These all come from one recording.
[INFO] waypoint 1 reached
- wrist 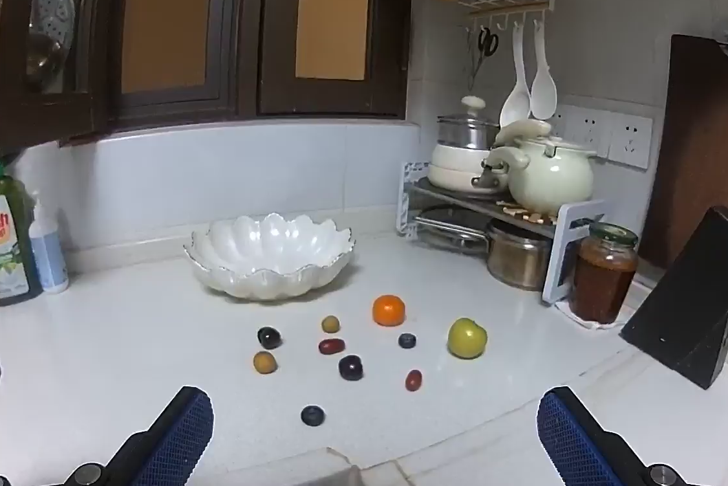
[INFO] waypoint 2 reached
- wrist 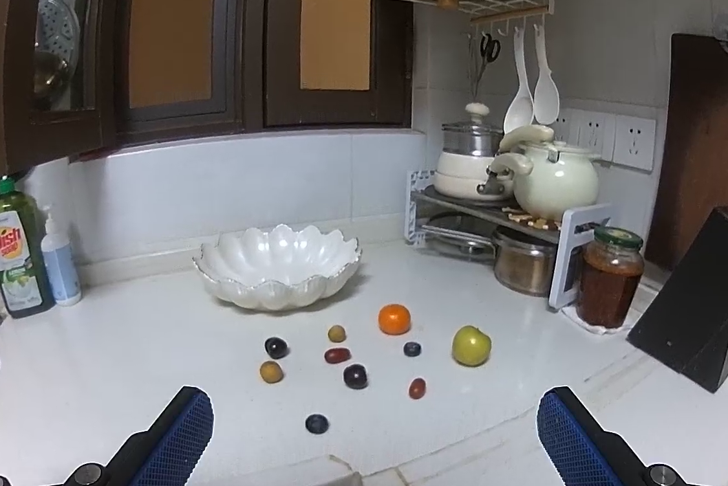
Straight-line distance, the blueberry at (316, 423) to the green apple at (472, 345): 20.2 cm.
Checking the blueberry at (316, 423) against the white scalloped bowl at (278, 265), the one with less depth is the blueberry.
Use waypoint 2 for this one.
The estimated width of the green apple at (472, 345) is 4.8 cm.
